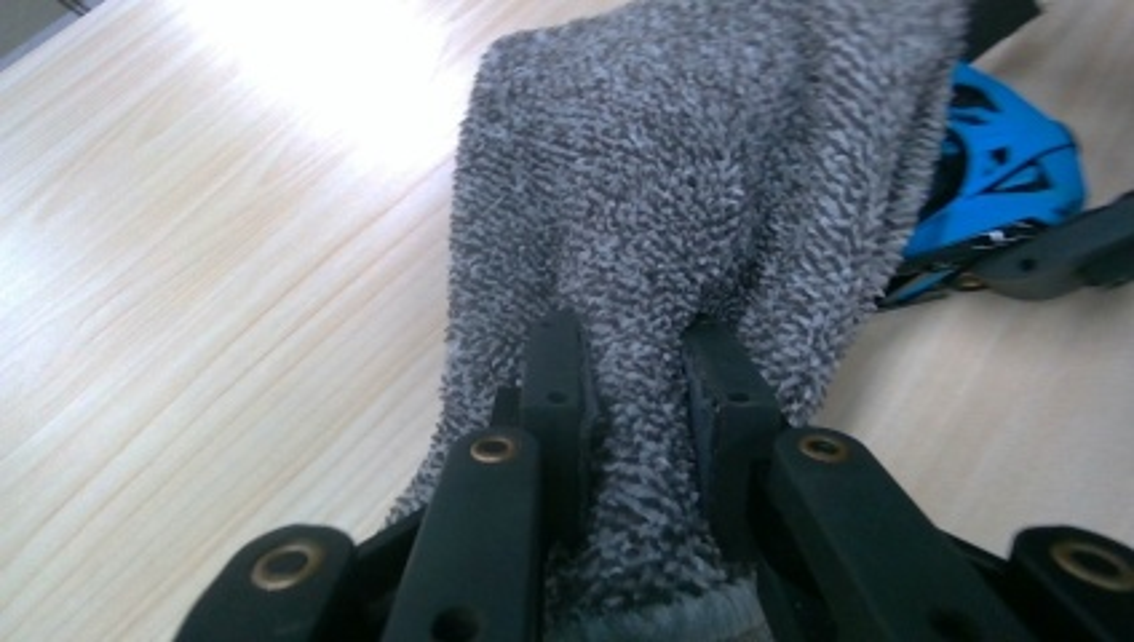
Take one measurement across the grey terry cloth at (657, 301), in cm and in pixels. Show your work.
True size ≈ 8.5 cm
Opposite edges: (452, 264), (849, 336)
Apparent size = √((849 - 452)² + (336 - 264)²) = 403 px
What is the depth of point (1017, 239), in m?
0.133
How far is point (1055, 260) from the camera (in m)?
0.128
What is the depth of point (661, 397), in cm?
9.1
